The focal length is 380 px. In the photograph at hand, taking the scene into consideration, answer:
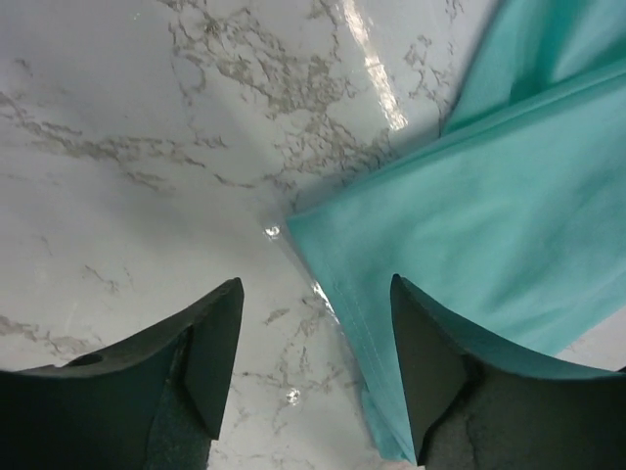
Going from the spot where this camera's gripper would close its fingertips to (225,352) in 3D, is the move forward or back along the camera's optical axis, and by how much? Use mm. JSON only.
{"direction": "back", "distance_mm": 30}

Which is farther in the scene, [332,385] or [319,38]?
[332,385]

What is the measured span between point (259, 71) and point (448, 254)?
4.78 inches

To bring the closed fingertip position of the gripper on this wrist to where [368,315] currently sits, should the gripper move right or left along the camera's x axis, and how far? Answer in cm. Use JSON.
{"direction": "right", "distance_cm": 2.8}

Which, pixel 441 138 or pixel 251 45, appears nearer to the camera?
pixel 251 45

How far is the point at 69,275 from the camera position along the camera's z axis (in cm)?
16.3

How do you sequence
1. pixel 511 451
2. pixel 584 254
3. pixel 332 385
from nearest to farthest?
pixel 511 451, pixel 584 254, pixel 332 385

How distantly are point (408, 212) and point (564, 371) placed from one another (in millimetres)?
117

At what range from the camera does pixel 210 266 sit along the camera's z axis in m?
0.179

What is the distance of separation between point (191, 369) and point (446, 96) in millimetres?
145

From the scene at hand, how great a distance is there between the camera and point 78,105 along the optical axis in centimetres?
12.9

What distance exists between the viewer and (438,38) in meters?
0.149

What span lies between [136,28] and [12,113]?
5.0 cm

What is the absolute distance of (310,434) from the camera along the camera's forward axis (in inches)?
11.22

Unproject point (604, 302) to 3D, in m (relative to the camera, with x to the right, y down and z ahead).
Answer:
(0.199, 0.046, 0.264)

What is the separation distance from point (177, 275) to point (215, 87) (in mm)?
87

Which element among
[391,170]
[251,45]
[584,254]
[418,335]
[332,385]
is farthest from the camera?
[332,385]

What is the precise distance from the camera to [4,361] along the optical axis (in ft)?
0.583

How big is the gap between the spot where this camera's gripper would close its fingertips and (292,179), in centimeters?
4.7

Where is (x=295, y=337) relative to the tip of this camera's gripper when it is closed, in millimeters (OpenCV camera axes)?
(-12, 40, 72)

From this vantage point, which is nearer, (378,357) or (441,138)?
(441,138)

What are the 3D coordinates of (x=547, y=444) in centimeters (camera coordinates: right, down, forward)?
(3.1, 2.8, 5.2)

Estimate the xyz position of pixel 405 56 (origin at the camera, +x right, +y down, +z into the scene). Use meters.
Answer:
(0.034, -0.071, 0.150)

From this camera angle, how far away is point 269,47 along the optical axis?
0.135 m

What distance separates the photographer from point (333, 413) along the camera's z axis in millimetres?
277

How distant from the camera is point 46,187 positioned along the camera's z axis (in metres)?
0.141

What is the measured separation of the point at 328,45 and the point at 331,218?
6.8cm
